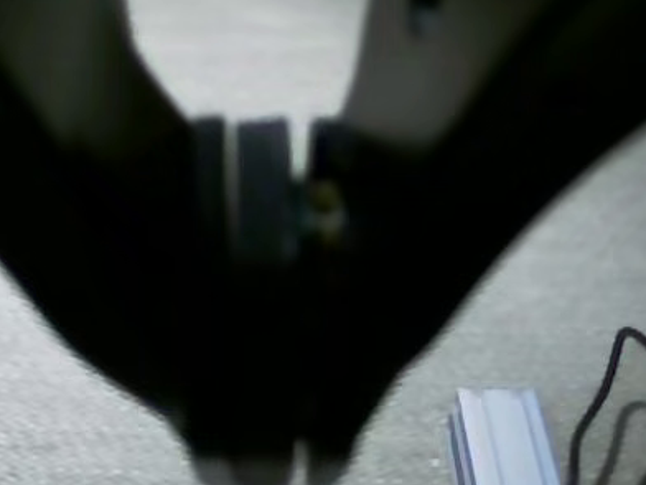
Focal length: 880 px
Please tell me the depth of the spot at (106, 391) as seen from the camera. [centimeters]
69.3 cm.

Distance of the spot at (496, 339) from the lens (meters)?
0.780 m.

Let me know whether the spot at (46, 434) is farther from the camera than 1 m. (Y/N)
N.

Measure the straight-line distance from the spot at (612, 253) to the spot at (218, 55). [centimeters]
49.2 cm.

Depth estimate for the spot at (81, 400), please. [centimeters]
68.5 cm.

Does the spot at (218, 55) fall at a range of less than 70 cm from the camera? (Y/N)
N.

